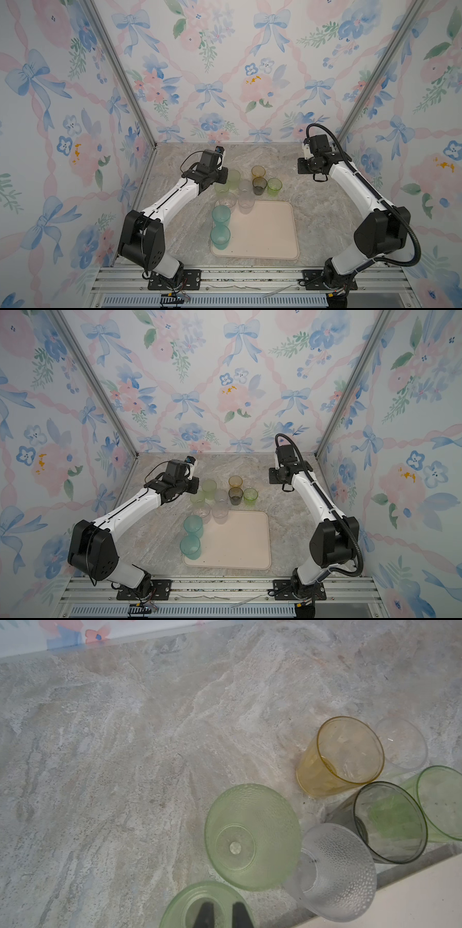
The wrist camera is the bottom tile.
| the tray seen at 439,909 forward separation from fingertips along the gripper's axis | 0.117 meters |
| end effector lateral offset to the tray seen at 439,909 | 0.253 meters right |
